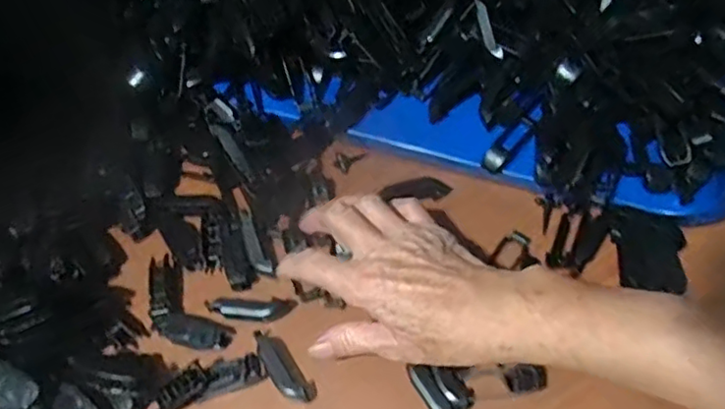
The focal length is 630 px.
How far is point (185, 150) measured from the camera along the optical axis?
0.512 meters

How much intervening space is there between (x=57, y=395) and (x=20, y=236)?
0.126 metres

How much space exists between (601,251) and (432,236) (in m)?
0.139

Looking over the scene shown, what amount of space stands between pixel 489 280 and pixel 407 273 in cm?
4.7

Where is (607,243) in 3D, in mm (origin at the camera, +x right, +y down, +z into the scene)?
(171, 27, 442)

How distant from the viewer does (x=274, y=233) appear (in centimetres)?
46.3

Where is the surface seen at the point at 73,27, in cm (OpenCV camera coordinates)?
(-21.3, -13.0, 46.7)

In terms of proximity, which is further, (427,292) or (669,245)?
(669,245)

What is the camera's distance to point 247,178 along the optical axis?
19.13 inches

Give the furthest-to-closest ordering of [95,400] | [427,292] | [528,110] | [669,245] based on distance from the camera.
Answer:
[528,110] > [669,245] > [95,400] > [427,292]

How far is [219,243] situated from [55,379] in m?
0.134

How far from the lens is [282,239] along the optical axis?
1.499ft

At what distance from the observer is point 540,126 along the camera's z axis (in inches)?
18.46

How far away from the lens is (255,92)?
1.672ft

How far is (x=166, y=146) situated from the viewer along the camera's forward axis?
1.655ft

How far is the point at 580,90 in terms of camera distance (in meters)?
0.450

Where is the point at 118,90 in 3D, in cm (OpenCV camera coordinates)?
(-18.7, -8.7, 48.5)

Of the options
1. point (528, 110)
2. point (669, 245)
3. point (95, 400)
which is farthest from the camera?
point (528, 110)

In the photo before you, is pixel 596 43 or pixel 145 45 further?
pixel 145 45

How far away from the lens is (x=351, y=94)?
494 mm

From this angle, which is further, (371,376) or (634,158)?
(634,158)

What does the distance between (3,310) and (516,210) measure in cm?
35.4

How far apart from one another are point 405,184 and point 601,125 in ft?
0.478
